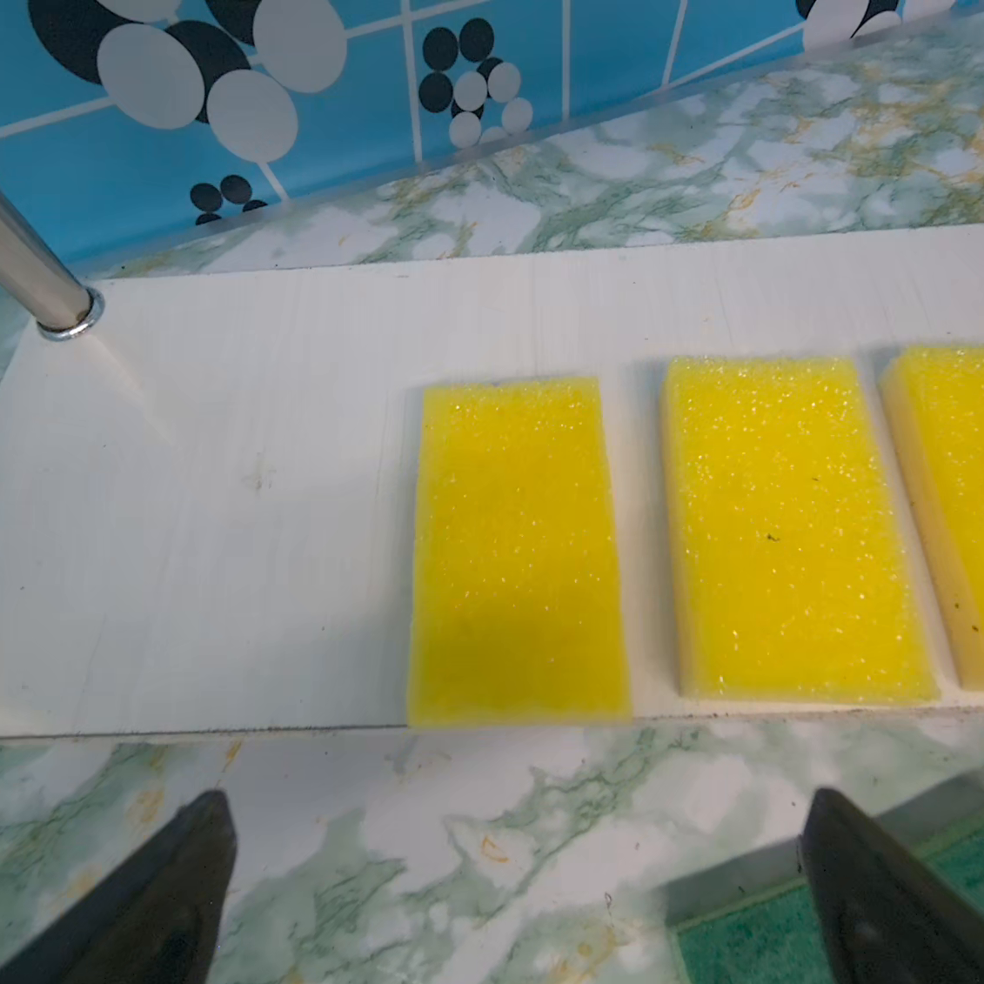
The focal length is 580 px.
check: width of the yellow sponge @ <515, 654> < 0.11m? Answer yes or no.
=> yes
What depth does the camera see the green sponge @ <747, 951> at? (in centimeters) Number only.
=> 19.7
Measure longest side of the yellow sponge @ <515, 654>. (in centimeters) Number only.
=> 11.2
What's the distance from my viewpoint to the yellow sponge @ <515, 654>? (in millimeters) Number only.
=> 180
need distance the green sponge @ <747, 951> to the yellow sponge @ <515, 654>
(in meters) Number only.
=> 0.127
